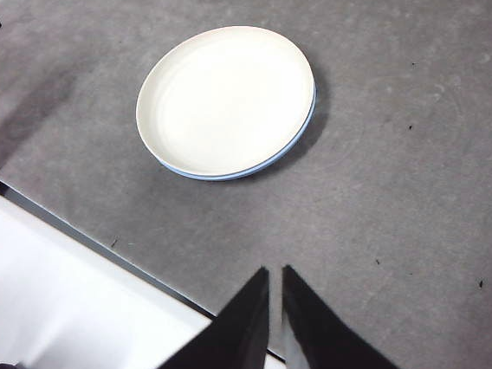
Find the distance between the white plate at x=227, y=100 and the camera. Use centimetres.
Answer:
It's roughly 46.1 cm from the lens.
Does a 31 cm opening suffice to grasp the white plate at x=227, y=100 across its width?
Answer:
Yes.
